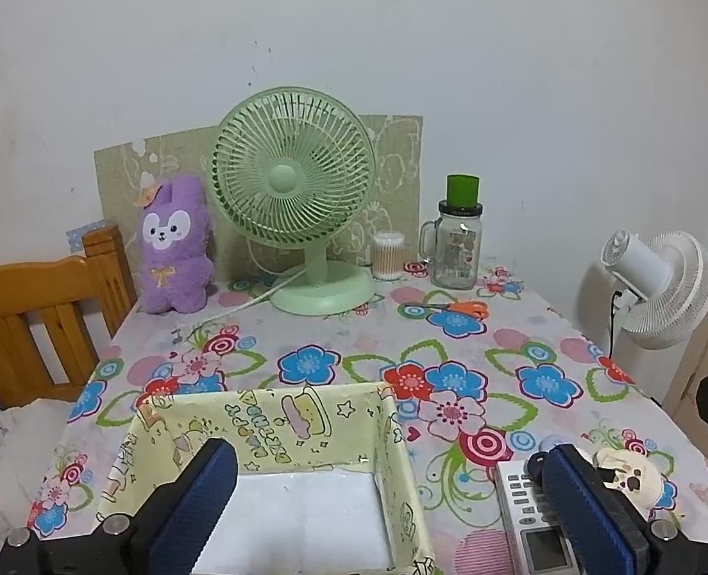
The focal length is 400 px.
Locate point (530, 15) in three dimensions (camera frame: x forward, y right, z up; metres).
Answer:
(0.581, 0.323, 0.550)

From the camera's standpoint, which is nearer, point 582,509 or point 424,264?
point 582,509

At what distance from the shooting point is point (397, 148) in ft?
2.23

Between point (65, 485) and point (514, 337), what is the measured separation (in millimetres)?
581

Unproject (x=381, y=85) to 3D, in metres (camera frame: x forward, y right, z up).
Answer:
(0.625, 0.041, 0.355)

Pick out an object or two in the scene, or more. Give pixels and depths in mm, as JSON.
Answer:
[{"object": "cotton-swab tub", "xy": [389, 254], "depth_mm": 675}, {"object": "purple plush", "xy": [173, 247], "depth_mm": 578}, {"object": "remote", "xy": [535, 532], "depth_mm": 228}, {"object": "green desk fan", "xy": [292, 186], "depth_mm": 459}, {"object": "yellow cartoon-print fabric box", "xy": [314, 416], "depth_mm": 286}]

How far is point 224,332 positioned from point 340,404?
0.32m

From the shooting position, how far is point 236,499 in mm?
284

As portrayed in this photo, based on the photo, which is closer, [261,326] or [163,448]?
[163,448]

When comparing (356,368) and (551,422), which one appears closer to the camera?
(551,422)

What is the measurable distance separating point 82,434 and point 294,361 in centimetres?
28.4

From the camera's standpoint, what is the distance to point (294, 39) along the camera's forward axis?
1.856 feet

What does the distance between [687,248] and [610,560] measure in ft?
2.92

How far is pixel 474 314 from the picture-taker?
56.7 cm

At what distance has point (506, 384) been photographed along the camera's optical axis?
1.369ft

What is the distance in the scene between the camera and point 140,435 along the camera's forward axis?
0.807ft

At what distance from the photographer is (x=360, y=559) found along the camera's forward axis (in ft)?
0.77

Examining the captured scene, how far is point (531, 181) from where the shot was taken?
0.74 meters
